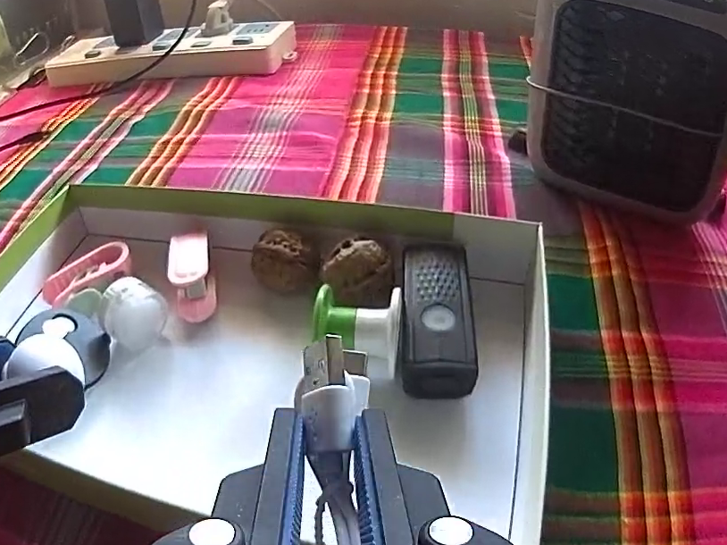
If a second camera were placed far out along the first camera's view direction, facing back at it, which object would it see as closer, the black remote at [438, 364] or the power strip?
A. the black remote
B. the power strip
B.
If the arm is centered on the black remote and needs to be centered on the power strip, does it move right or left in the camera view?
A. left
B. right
A.
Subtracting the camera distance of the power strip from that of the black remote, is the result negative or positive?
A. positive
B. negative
B.
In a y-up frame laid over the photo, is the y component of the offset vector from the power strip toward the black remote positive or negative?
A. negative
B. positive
A.
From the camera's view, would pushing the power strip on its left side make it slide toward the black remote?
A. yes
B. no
A.
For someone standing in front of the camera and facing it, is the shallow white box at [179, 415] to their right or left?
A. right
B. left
A.
